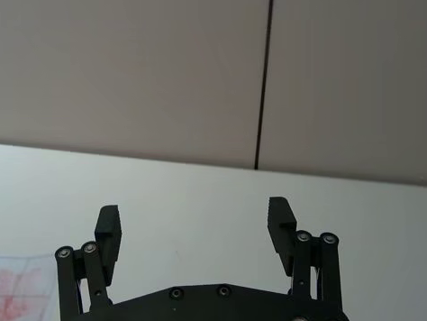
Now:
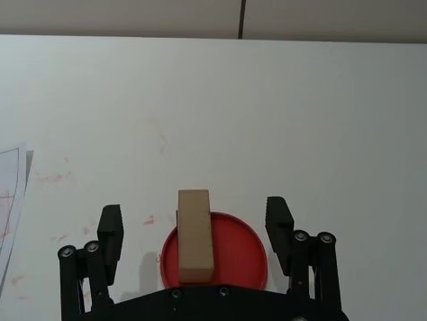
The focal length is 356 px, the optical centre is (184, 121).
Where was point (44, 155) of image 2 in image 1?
hidden
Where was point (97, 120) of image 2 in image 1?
[126, 234]
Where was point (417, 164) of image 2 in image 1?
[412, 305]
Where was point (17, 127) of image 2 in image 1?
[60, 234]
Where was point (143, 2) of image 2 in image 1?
[175, 134]
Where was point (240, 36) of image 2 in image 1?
[255, 166]
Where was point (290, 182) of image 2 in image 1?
hidden
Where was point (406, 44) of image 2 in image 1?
[404, 185]
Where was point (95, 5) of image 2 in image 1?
[137, 134]
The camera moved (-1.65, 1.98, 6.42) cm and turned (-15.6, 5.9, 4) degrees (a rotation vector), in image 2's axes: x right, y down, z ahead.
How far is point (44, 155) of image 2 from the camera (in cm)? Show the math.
In image 1: hidden, so can't triangulate
Depth ~ 28.0 cm
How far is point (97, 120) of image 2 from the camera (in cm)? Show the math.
In image 1: (126, 234)
Lens distortion: small
Without the rotation = (126, 234) rotated by (15.6, -5.9, -4) degrees = (96, 140)
Parallax in y = 140 - 120 = 20 px
Pixels from centre = 140 - 121 = 19 px
Depth = (focal length * move down - pixels from centre * move ahead) / parallax = (356 * 1.98 - 19 * 6.42) / 20 = (704.88 - 121.98) / 20 = 582.9 / 20 = 29.1 cm
